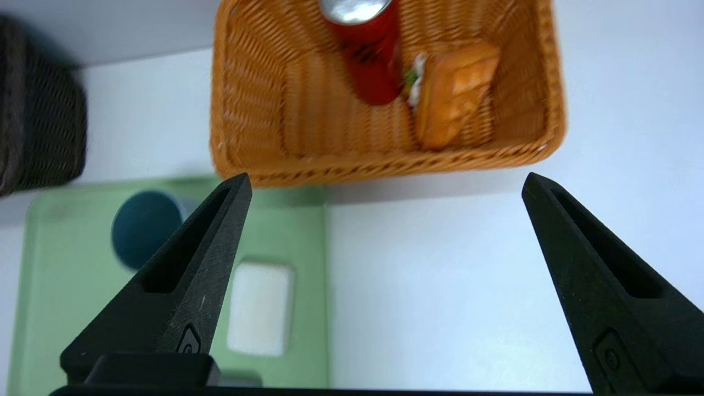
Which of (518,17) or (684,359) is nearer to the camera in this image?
(684,359)

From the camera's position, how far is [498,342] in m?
0.332

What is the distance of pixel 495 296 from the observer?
1.112 ft

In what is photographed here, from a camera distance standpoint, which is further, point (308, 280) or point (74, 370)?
point (308, 280)

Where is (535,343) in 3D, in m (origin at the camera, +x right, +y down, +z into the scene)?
(0.166, 0.132, 0.326)

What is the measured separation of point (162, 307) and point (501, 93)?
34.8 centimetres

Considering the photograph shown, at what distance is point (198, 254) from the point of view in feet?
0.267

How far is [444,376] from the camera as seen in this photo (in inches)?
13.20

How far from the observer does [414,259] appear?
0.358m

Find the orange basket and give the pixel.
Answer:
(264, 159)

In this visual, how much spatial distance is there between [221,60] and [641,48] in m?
0.411

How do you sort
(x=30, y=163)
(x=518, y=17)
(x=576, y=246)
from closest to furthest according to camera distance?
(x=576, y=246), (x=518, y=17), (x=30, y=163)

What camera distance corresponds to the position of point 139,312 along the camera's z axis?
68mm

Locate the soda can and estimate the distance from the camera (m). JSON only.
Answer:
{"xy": [368, 60], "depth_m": 0.287}

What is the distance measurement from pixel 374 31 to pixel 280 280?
23.8cm

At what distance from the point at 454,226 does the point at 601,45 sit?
238 millimetres

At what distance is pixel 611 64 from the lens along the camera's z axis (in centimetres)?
35.5

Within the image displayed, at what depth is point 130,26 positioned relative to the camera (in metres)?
0.398

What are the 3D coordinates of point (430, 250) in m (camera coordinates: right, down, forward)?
(0.075, 0.050, 0.357)
